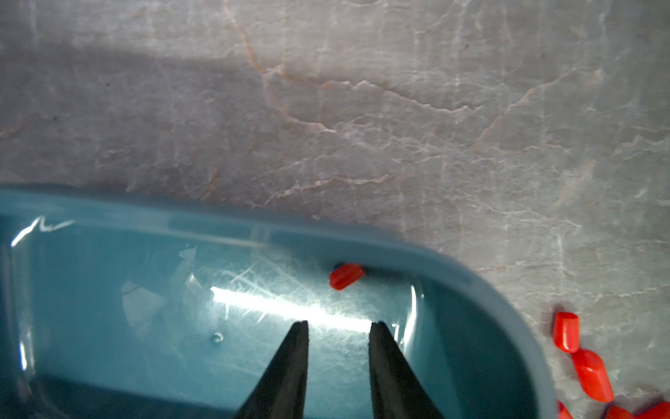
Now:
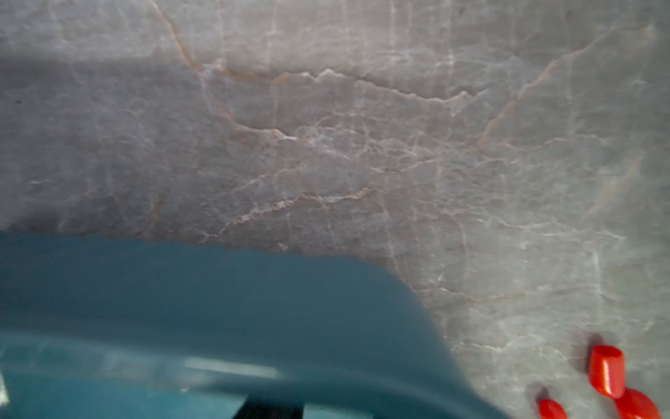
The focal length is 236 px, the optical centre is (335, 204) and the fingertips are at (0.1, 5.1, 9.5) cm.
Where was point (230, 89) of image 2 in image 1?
[286, 89]
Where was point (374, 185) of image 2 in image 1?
[393, 173]
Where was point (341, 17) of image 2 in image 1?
[377, 42]
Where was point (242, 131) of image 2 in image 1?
[292, 122]
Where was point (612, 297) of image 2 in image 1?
[572, 273]
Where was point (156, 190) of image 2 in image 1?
[215, 165]
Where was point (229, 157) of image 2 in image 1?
[279, 142]
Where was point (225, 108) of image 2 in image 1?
[280, 103]
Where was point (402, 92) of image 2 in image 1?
[419, 102]
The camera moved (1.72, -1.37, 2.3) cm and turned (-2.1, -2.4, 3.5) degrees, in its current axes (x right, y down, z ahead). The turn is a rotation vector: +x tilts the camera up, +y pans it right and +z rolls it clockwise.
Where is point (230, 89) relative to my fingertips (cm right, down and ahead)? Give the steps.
In image 1: (286, 89)
Lens distortion: small
Without the rotation = (286, 89) rotated by (2.1, 2.4, -3.5) degrees = (288, 82)
Parallax in x = 288 - 230 = 58 px
Pixels from centre = 288 - 335 = -47 px
Depth = (focal length * move right - pixels from centre * move ahead) / parallax = (236 * 1.72 - (-47) * 2.3) / 58 = (405.92 - (-108.1)) / 58 = 514.02 / 58 = 8.9 cm
Right of the camera: about -4.0 cm
Down from the camera: about -4.0 cm
From the fingertips = (right, down, depth) - fingertips = (-4.0, -4.0, 8.9) - (0.1, 5.1, 9.5) = (-4.1, -9.1, -0.6) cm
Between the fingers? no
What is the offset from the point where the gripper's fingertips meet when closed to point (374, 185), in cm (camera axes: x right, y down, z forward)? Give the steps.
In image 1: (393, 173)
Lens distortion: small
Without the rotation = (393, 173) rotated by (2.1, 2.4, -3.5) degrees = (402, 160)
Parallax in x = 402 - 374 = 28 px
Pixels from centre = 402 - 335 = 67 px
Depth = (focal length * move right - pixels from centre * move ahead) / parallax = (236 * 1.72 - 67 * 2.3) / 28 = (405.92 - 154.1) / 28 = 251.82 / 28 = 9.0 cm
Right of the camera = (x - centre x) * depth / focal length = (374 - 335) * 9.0 / 236 = 1.5 cm
Down from the camera = (y - centre y) * depth / focal length = (185 - 204) * 9.0 / 236 = -0.7 cm
From the fingertips = (right, down, depth) - fingertips = (1.5, -0.7, 9.0) - (0.1, 5.1, 9.5) = (1.4, -5.8, -0.5) cm
Between the fingers? no
